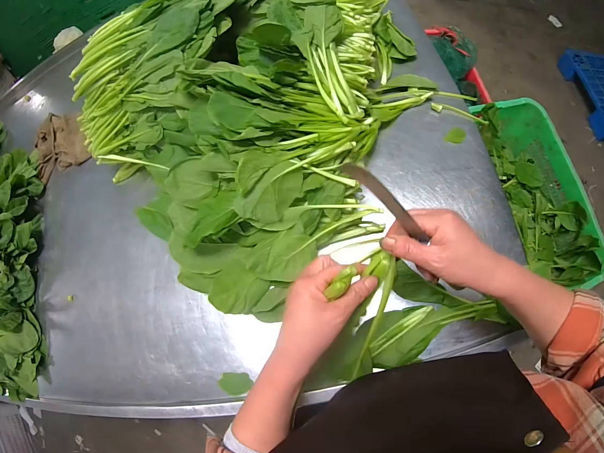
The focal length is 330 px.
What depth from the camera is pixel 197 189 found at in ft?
1.71

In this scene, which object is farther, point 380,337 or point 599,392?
point 380,337

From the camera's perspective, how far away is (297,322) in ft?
0.97

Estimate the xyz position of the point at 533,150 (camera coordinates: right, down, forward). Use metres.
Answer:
(0.769, -0.260, 0.879)

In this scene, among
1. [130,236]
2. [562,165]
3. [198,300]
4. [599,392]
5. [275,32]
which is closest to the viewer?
[599,392]

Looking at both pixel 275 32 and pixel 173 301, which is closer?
pixel 275 32

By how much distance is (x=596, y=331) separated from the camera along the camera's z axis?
0.719ft

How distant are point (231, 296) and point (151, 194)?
29.1 cm

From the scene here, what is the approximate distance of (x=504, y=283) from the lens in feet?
0.88

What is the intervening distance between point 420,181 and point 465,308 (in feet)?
0.74

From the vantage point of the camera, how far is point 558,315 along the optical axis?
9.98 inches

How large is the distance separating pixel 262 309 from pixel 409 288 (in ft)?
0.75

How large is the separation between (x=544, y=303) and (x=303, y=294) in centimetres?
24.5

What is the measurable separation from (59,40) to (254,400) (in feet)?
7.41

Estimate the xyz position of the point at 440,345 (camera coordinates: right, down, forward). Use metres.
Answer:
(0.213, 0.188, 0.457)

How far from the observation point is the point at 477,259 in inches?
10.73

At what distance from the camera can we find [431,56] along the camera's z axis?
59.7cm

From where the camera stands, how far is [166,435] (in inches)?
46.92

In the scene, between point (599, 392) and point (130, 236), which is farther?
point (130, 236)

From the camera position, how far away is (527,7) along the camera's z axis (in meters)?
1.53

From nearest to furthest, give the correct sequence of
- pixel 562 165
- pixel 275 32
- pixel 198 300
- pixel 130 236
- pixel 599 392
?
pixel 599 392 → pixel 275 32 → pixel 198 300 → pixel 130 236 → pixel 562 165

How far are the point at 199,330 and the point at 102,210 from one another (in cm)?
35.2

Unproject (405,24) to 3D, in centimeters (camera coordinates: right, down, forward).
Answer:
(23.2, -47.8, 63.9)
